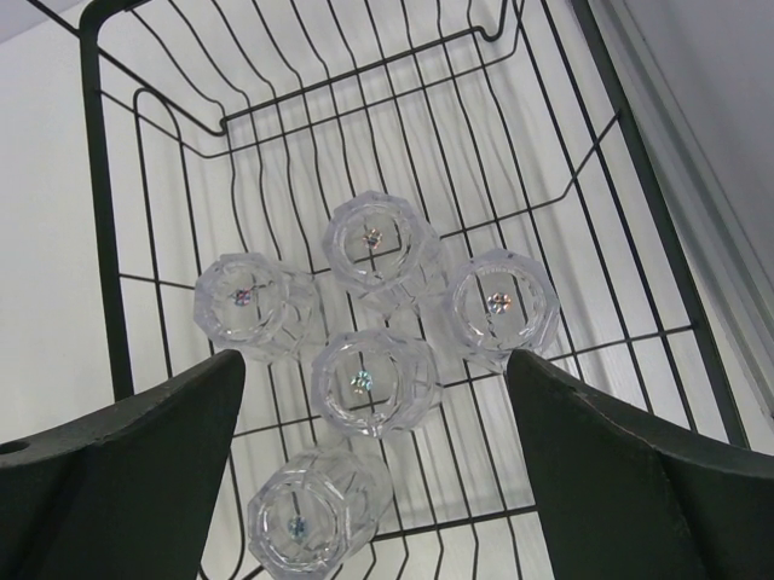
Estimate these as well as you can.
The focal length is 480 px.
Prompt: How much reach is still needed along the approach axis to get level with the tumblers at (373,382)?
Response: approximately 6 cm

